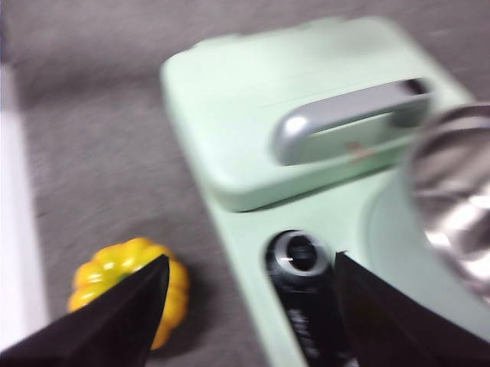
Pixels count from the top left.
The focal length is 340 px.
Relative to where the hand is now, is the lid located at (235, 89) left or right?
Looks like left.
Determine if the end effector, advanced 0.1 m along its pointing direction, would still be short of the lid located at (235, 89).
yes
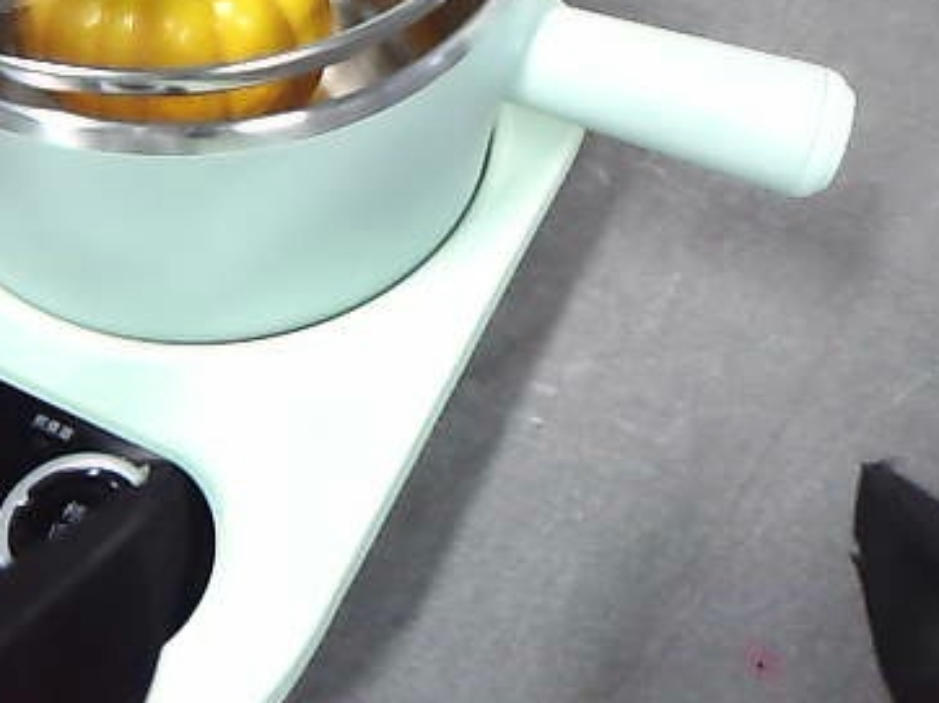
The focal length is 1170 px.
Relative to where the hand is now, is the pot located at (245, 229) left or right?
Looks like left.
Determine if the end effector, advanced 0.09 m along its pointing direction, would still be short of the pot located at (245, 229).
yes
